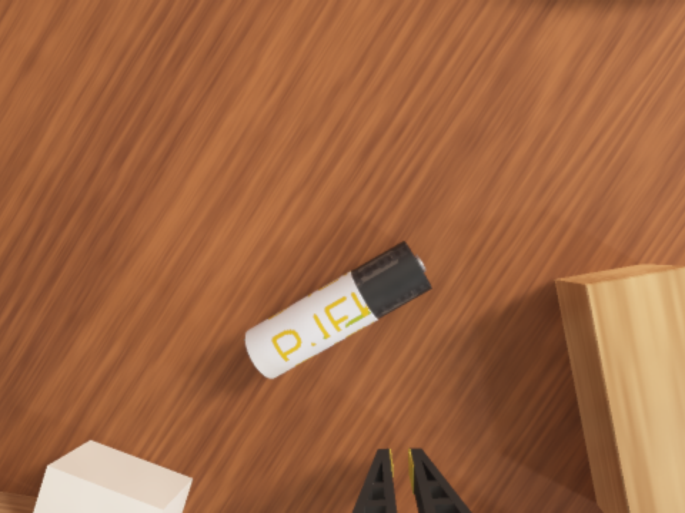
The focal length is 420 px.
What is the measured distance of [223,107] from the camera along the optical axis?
0.585 feet

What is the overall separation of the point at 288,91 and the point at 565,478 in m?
0.189

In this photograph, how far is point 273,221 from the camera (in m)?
0.176

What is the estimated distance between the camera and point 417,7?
0.166m

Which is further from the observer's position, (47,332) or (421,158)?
(47,332)

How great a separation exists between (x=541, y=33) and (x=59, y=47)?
20.0cm

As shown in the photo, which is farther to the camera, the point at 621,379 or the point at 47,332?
the point at 47,332

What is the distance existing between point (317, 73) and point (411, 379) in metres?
0.130

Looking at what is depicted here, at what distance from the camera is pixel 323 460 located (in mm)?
173

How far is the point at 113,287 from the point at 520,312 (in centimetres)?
16.9

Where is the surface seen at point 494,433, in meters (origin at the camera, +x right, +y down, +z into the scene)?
(0.060, 0.070, 0.163)

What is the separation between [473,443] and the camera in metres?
0.164

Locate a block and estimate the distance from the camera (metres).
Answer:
[645,391], 0.128 metres

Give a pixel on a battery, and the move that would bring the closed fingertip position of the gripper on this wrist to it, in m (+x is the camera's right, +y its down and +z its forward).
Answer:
(337, 311), offset (-0.024, -0.058, -0.009)

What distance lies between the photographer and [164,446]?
18.3 cm

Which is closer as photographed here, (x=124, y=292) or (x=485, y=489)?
(x=485, y=489)

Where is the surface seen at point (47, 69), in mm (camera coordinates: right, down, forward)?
(-126, -80, 190)

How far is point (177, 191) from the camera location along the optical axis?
18.2 centimetres

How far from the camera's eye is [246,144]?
6.97 inches
